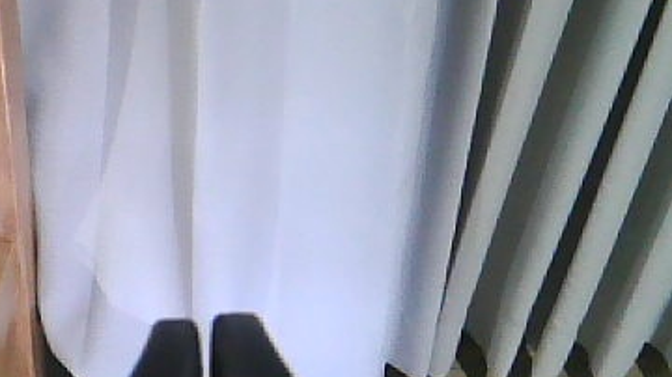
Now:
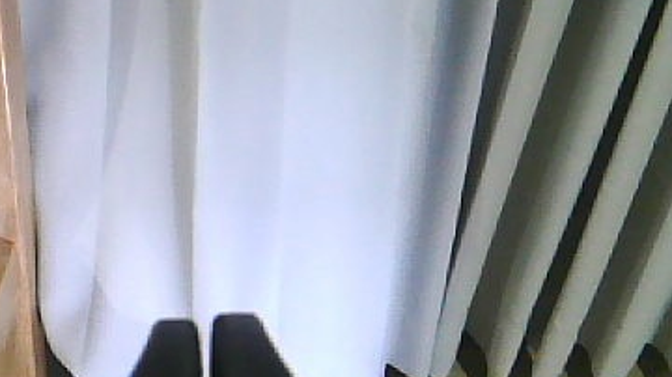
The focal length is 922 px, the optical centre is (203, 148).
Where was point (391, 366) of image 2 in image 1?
[390, 365]
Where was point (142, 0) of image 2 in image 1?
out of view
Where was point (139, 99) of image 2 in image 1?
[138, 98]
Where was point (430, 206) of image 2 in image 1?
[429, 205]
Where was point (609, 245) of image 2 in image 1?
[608, 244]
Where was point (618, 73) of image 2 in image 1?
[618, 72]
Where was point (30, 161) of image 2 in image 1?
[29, 160]
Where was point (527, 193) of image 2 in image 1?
[526, 192]
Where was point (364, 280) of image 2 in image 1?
[364, 280]
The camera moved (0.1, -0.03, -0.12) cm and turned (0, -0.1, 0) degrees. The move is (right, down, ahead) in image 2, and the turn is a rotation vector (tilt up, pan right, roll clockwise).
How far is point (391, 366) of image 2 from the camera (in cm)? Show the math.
Same point in image 1: (390, 365)
Lens distortion: small
Corrected for the turn = (390, 365) rotated by (0, 0.1, 0) degrees = (392, 365)
Parallax in x = 392 − 391 = 1 px, too small to triangulate
Depth ≈ 136.6 cm
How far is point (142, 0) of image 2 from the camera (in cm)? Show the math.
Same point in image 1: out of view, so can't triangulate
Depth ≈ 91.7 cm
